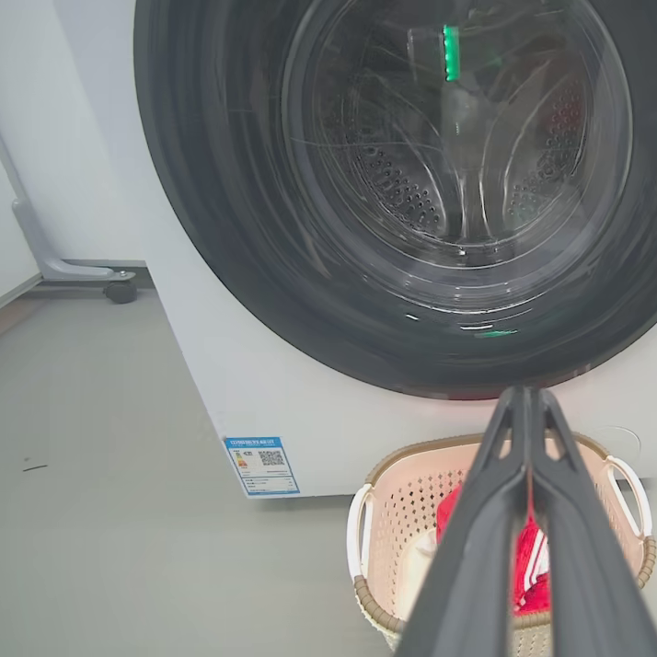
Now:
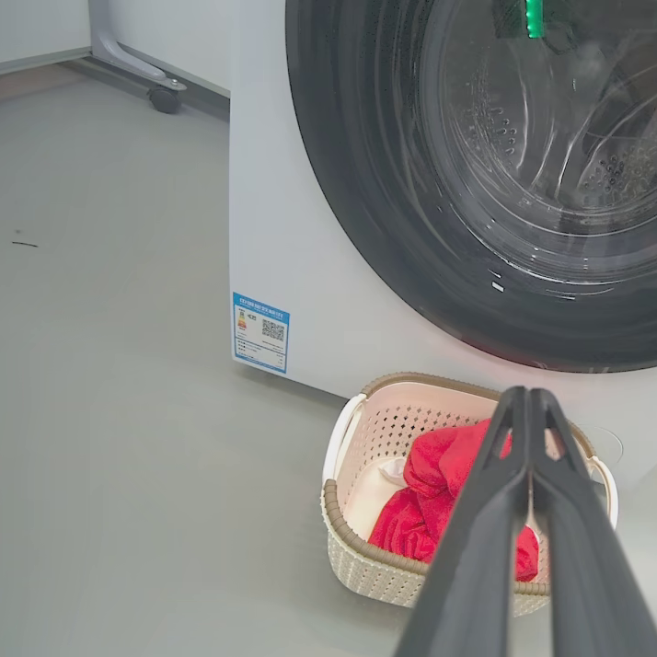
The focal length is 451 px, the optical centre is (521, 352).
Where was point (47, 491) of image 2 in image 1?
out of view
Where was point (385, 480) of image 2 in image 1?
[425, 557]
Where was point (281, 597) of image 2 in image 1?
out of view
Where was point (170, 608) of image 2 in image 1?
out of view
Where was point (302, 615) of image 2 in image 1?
out of view
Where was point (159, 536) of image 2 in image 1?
out of view
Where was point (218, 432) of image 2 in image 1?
[253, 571]
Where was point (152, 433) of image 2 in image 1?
[192, 595]
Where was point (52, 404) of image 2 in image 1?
[94, 601]
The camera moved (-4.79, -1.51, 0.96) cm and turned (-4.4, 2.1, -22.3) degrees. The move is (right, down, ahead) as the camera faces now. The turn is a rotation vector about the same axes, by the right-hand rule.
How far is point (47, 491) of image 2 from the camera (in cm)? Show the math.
Match in image 1: out of view, so can't triangulate
Estimated depth ≈ 35.3 cm
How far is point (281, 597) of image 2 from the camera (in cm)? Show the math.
Match in image 1: out of view, so can't triangulate
Estimated depth ≈ 41.0 cm
